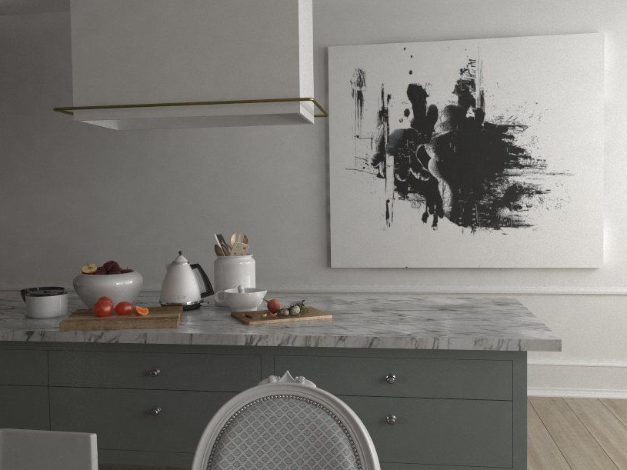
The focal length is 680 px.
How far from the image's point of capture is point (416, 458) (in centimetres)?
227

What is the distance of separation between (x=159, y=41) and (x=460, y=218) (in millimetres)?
2118

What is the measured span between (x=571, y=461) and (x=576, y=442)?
0.85 feet

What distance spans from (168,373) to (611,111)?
2.92 m

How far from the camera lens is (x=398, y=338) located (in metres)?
2.17

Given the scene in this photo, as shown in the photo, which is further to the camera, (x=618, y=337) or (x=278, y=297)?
(x=618, y=337)

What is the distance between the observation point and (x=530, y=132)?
3921 millimetres

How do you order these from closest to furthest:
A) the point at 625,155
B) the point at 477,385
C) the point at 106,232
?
the point at 477,385 → the point at 625,155 → the point at 106,232

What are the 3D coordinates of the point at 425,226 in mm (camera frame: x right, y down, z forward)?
(658, -50, 4024)

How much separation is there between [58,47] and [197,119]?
6.12 ft

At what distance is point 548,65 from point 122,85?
2457 mm

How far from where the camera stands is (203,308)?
9.04 feet

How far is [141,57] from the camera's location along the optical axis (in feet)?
8.53

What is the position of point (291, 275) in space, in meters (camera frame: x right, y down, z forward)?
(-0.14, 0.25, 4.19)

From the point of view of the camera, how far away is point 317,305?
2.80m

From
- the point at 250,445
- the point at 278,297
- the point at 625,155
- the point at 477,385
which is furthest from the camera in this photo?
the point at 625,155

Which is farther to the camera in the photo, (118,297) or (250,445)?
(118,297)

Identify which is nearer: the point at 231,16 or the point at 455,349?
the point at 455,349

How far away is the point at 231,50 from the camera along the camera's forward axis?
255cm

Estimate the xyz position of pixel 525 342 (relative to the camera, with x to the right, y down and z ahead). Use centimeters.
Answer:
(65, 33, 212)

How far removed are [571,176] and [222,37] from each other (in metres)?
2.29

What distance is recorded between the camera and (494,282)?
4034 millimetres

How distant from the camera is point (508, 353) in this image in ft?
7.27
